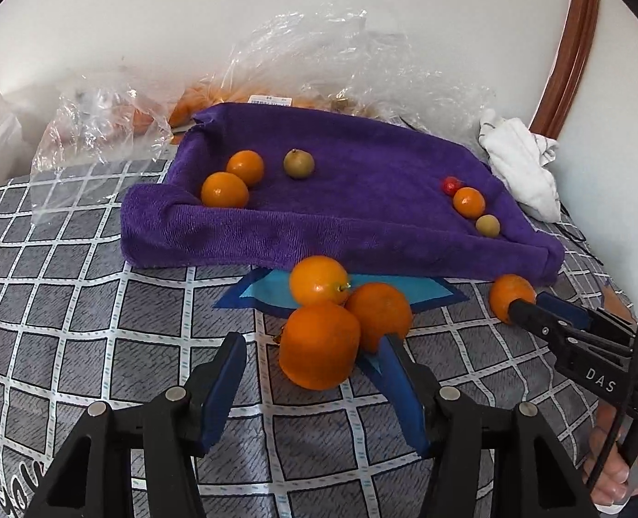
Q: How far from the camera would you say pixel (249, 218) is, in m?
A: roughly 0.155 m
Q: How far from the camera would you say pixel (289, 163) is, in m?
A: roughly 0.233 m
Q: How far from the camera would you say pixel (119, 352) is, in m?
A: roughly 0.114 m
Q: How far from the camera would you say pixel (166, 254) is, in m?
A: roughly 0.154 m
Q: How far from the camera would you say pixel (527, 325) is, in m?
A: roughly 0.155 m
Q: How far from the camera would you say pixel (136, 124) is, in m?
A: roughly 0.219 m
